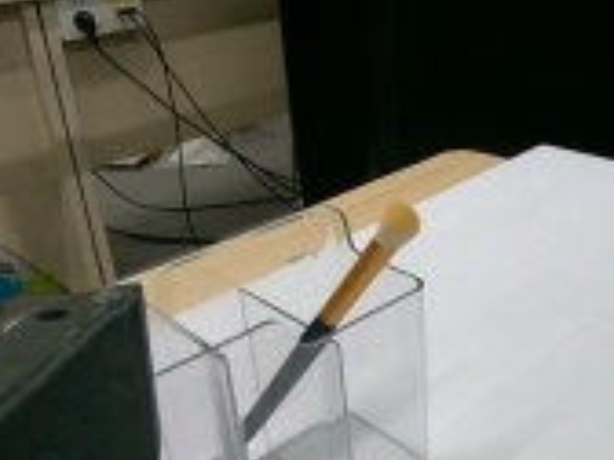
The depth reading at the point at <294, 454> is two hundred sixty-six millimetres.
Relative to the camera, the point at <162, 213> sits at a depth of two thousand three hundred forty-four millimetres.
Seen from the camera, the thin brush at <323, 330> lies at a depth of two hundred sixty-five millimetres.
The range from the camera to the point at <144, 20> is one thousand seven hundred thirty millimetres.
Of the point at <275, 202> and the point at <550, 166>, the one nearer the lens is the point at <550, 166>.
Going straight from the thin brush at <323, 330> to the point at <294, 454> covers forty-three millimetres.
